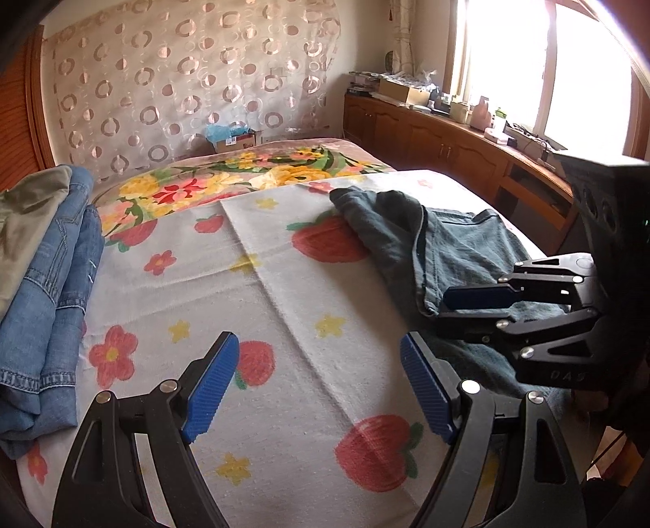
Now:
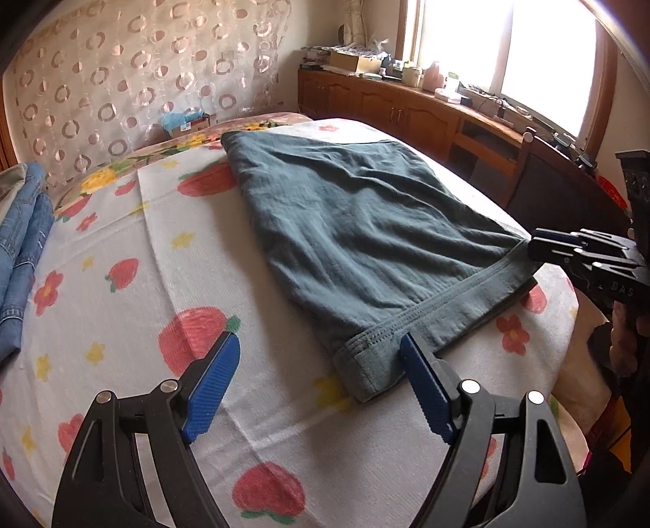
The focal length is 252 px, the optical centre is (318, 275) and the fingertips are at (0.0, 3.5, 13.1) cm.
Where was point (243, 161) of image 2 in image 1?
[375, 233]
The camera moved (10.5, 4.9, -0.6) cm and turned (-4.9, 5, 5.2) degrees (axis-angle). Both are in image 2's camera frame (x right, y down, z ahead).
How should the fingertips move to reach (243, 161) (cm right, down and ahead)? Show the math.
Same point in image 1: (375, 233)
Lens distortion: too large to triangulate
Depth by eye: about 22.5 cm
Right of the camera: about -7.5 cm
Down from the camera: about -11.3 cm
From the fingertips = (right, down, depth) - fingertips = (-7.5, -11.3, 22.5) - (0.0, 3.5, 13.1) = (-7.5, -14.8, 9.4) cm
Would the fingertips close on that exact spot? no
